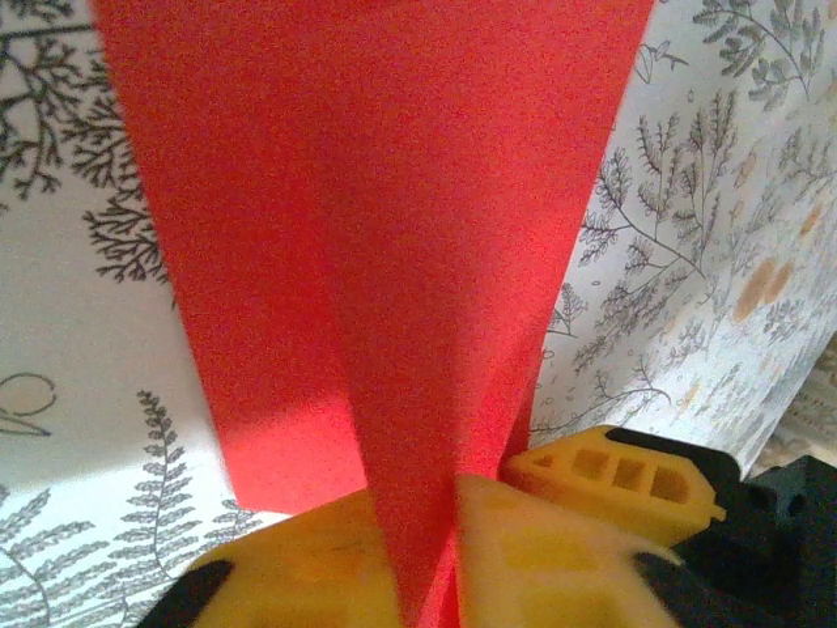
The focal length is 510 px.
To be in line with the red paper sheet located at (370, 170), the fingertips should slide 0.4 in to the left.
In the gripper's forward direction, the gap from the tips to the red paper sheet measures 0.7 in.
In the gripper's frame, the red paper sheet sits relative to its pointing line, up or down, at 2.2 in up.
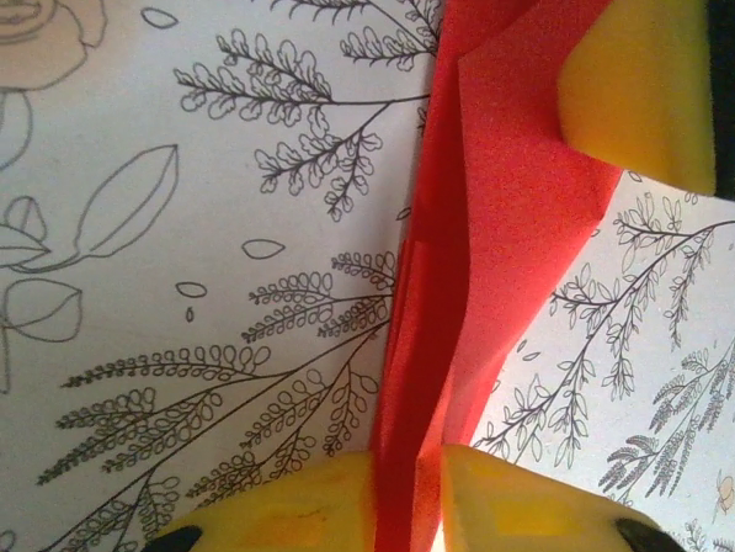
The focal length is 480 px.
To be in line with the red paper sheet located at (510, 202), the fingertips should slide 0.9 in to the right.
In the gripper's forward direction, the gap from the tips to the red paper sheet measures 1.3 in.
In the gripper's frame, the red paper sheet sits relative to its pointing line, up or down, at 1.7 in up.
